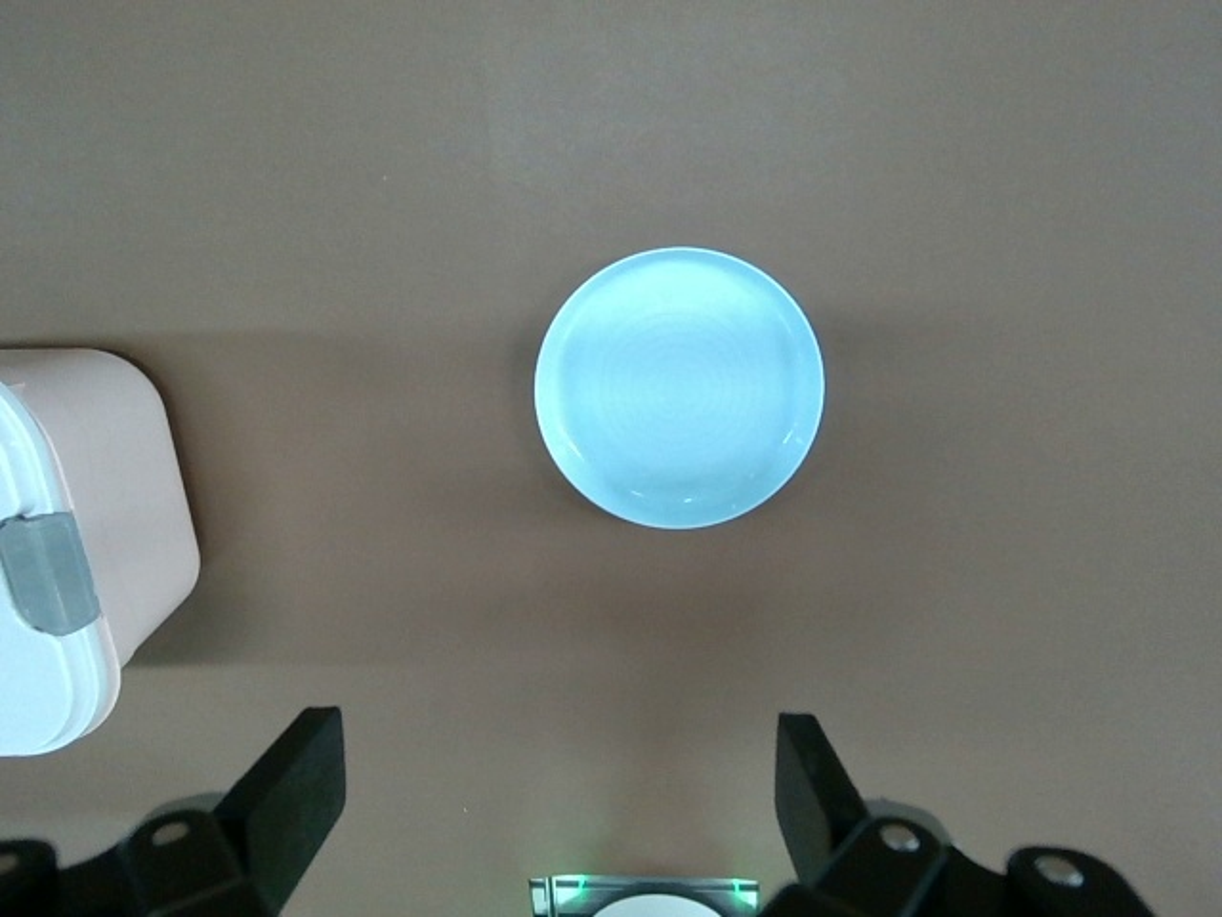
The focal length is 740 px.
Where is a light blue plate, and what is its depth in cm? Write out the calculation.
Pixel: (680, 363)
Opposite edges: (535, 388), (823, 388)
Apparent size = 823 - 535 = 288 px
Actual size ≈ 18.4 cm
Depth = focal length · actual size / apparent size = 740 · 18.4 / 288 = 47.3 cm
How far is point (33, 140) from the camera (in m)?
0.458
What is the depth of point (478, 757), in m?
0.599
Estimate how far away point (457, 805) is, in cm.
61.6
